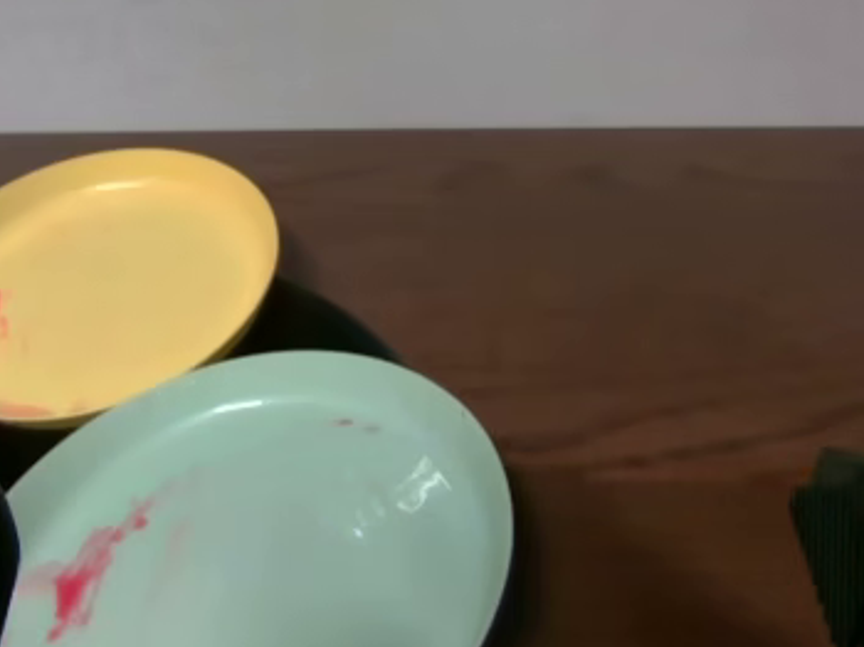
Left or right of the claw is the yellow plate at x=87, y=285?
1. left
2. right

1. left

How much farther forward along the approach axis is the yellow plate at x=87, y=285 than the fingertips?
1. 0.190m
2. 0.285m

2. 0.285m

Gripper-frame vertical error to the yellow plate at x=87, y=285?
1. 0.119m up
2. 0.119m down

2. 0.119m down

